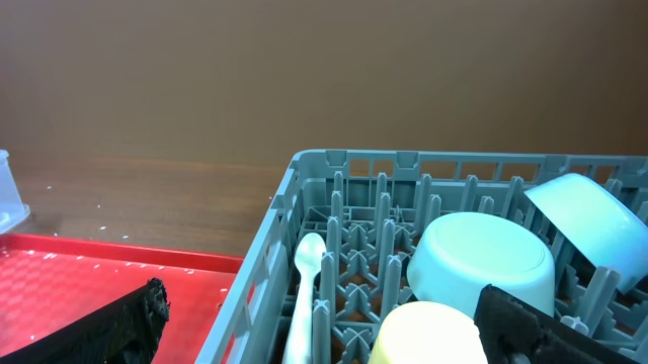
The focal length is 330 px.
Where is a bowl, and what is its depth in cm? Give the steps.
Pixel: (592, 218)
Edge pixels: (574, 245), (617, 200)
Size in the image = √((617 − 574)² + (245 − 200)²) = 62 px
Physical size ≈ 5.0 cm
Depth = focal length × physical size ÷ size in the image = 330 × 5.0 ÷ 62 = 26.6 cm
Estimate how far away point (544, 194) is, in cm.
31.3
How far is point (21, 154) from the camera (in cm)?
75.8
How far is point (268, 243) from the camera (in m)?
0.28
